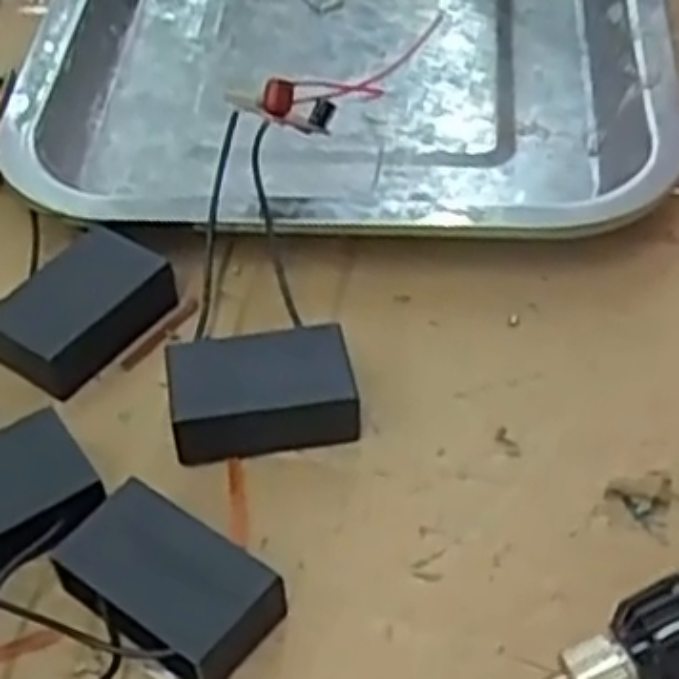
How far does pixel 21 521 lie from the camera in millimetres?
272

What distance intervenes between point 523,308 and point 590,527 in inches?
3.06

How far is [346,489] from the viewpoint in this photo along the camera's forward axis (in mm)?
294

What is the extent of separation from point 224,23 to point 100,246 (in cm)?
13.6

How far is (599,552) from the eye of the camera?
27.8cm

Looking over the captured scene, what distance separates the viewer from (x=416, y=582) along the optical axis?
27.5 centimetres

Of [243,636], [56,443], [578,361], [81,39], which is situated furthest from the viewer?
[81,39]

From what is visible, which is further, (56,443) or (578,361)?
(578,361)

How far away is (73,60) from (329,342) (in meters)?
0.168

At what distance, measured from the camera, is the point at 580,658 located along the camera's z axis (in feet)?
0.588

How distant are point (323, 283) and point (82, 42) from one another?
14.4 cm

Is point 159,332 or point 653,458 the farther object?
point 159,332

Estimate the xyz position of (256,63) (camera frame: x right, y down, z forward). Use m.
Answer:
(-0.029, -0.096, 0.415)

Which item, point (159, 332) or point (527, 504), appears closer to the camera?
point (527, 504)

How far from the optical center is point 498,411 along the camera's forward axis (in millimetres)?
310

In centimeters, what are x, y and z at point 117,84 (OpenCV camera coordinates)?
(-7.8, -8.9, 41.7)

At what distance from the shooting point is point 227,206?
0.342 meters

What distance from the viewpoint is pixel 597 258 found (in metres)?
0.350

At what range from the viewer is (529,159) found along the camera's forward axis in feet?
1.258

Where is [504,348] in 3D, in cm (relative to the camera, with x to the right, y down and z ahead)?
(4.6, 0.3, 32.5)

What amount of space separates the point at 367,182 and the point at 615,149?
79 millimetres

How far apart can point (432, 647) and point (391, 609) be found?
1.4 centimetres

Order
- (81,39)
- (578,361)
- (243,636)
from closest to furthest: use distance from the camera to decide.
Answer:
(243,636)
(578,361)
(81,39)
